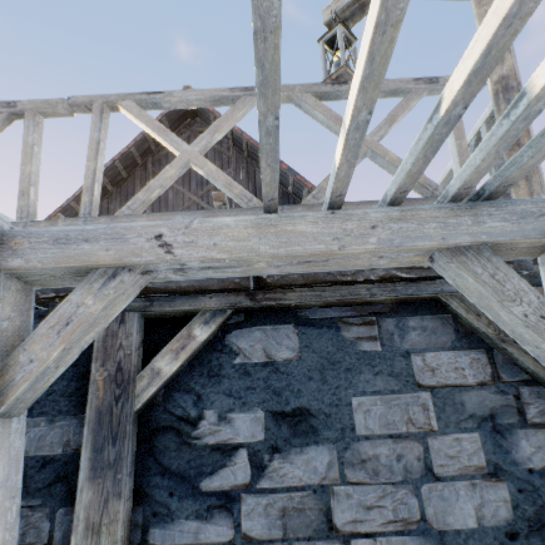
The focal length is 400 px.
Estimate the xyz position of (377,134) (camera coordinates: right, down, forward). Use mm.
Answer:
(735, -941, 2948)

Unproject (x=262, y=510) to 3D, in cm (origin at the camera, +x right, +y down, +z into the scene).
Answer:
(-5, 130, 203)

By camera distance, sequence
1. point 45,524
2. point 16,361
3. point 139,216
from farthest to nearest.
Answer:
point 139,216, point 45,524, point 16,361

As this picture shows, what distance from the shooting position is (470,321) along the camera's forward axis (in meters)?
2.49

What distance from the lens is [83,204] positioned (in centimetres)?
277

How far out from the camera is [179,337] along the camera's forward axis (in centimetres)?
247

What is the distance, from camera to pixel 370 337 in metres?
2.52

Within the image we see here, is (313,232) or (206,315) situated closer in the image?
(313,232)

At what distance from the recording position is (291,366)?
2.44 meters

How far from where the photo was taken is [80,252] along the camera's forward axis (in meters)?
1.78

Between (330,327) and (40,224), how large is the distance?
202 cm

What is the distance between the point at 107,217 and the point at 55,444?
145cm

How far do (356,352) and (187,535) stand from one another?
1417 mm

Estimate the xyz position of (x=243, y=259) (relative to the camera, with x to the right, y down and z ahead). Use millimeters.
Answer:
(-128, -46, 1802)

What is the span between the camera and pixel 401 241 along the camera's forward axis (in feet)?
5.87

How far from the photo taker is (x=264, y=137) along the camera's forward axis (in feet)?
4.43

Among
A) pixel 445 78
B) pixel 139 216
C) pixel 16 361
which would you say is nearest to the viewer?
pixel 16 361

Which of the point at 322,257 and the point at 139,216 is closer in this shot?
the point at 322,257

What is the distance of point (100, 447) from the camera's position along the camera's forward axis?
2.10 m

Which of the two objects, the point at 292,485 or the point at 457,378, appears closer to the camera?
the point at 292,485

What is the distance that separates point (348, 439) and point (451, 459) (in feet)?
1.91

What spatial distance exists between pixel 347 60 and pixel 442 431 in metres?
3.46

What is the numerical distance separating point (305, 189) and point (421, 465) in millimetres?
7220
